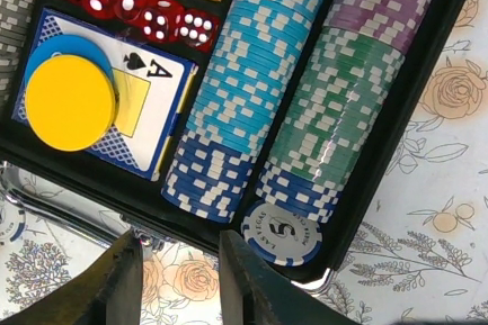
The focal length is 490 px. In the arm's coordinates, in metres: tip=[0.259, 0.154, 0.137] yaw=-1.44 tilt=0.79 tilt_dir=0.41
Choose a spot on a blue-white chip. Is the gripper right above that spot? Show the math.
Blue-white chip: at (282, 235)
Where the gripper would land: (232, 196)
Gap right in the picture ≈ 0.024 m
Gap up in the picture ≈ -0.020 m
Picture right, in the arm's axes = (cos(yaw), sin(yaw)) = (cos(-1.44), sin(-1.44)) = (0.130, -0.991)
Picture up, in the arm's axes = (-sin(yaw), cos(yaw)) = (0.991, 0.130)
Move = gap right * picture right + gap up * picture up = 0.024 * (0.130, -0.991) + (-0.020) * (0.991, 0.130) = (-0.017, -0.026) m
Target = tip + move = (0.259, 0.154) + (-0.017, -0.026) = (0.242, 0.128) m
Distance to move = sqrt((-0.017)^2 + (-0.026)^2) = 0.031 m
Lined up (within 0.02 m)? 0.031 >= 0.02, so no
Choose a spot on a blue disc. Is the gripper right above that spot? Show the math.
Blue disc: at (67, 44)
Where the gripper would land: (232, 196)
Gap right in the picture ≈ -0.089 m
Gap up in the picture ≈ 0.077 m
Picture right, in the arm's axes = (cos(yaw), sin(yaw)) = (cos(-1.44), sin(-1.44)) = (0.130, -0.991)
Picture up, in the arm's axes = (-sin(yaw), cos(yaw)) = (0.991, 0.130)
Move = gap right * picture right + gap up * picture up = -0.089 * (0.130, -0.991) + 0.077 * (0.991, 0.130) = (0.065, 0.098) m
Target = tip + move = (0.259, 0.154) + (0.065, 0.098) = (0.324, 0.252) m
Distance to move = sqrt(0.065^2 + 0.098^2) = 0.118 m
Lined up (within 0.02 m)? 0.118 >= 0.02, so no
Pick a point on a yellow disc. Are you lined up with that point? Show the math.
Yellow disc: at (70, 91)
Where the gripper would land: (232, 196)
Gap right in the picture ≈ -0.085 m
Gap up in the picture ≈ 0.053 m
Picture right, in the arm's axes = (cos(yaw), sin(yaw)) = (cos(-1.44), sin(-1.44)) = (0.130, -0.991)
Picture up, in the arm's axes = (-sin(yaw), cos(yaw)) = (0.991, 0.130)
Move = gap right * picture right + gap up * picture up = -0.085 * (0.130, -0.991) + 0.053 * (0.991, 0.130) = (0.041, 0.091) m
Target = tip + move = (0.259, 0.154) + (0.041, 0.091) = (0.300, 0.245) m
Distance to move = sqrt(0.041^2 + 0.091^2) = 0.100 m
Lined up (within 0.02 m)? 0.100 >= 0.02, so no
